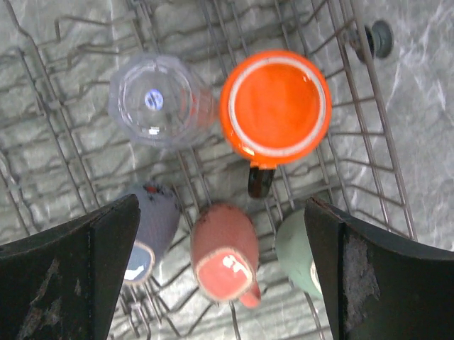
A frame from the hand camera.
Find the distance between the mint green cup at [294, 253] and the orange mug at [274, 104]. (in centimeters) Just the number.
14.4
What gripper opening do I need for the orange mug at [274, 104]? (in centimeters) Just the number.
7.9
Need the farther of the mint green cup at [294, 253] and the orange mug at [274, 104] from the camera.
mint green cup
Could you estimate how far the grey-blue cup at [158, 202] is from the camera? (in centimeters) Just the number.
25.5
